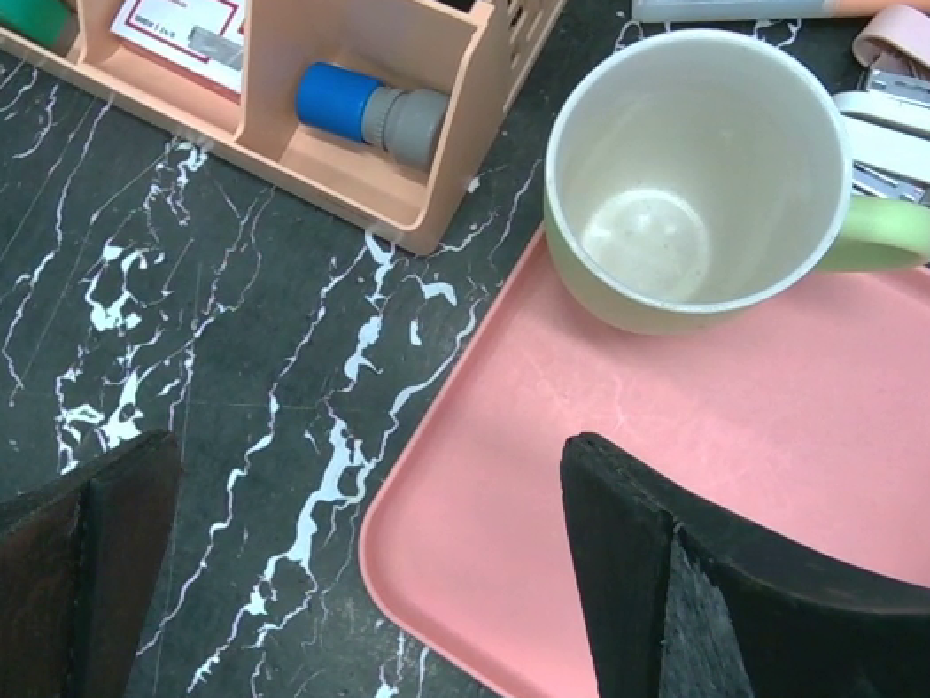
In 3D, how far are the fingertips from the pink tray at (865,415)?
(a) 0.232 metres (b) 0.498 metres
(a) 0.232 metres
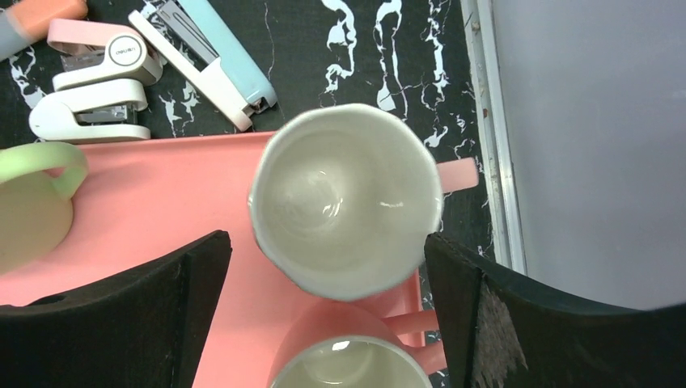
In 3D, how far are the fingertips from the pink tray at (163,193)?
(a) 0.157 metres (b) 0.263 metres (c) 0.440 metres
(a) 0.157 metres
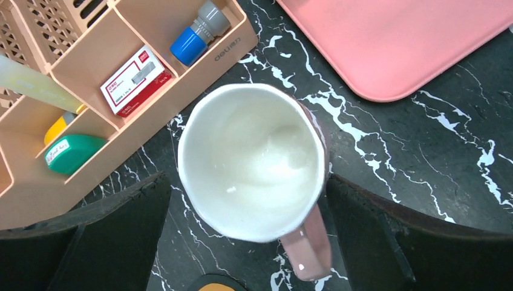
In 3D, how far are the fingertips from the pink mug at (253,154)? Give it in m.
0.024 metres
